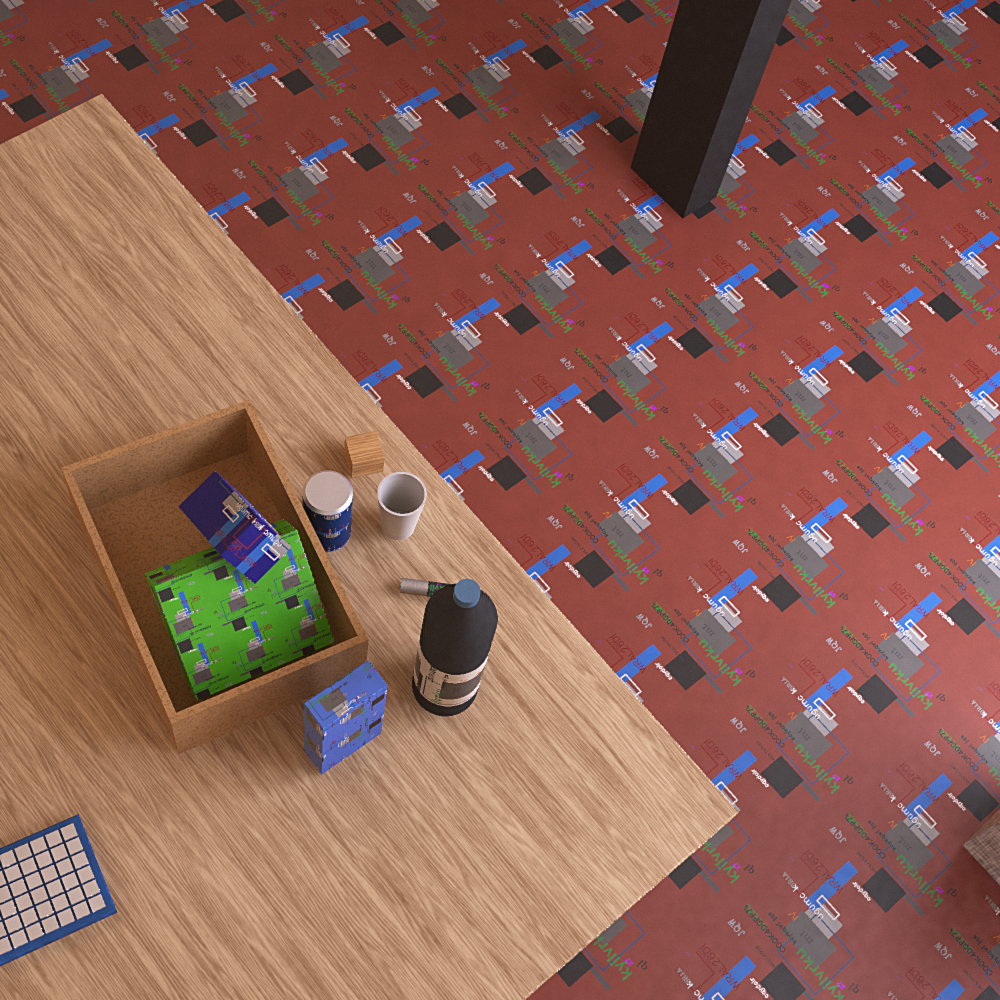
Prompt: How far apart are the box @ (234,527) and the block @ (364,454) in real space, point to point?
Response: 1 ft

Prompt: Tell me how far into the scene the point at (969,467) sits, measured from the camera.
Response: 10 ft

Prompt: How far does the camera sit from the battery @ (420,587)?
Response: 7 ft

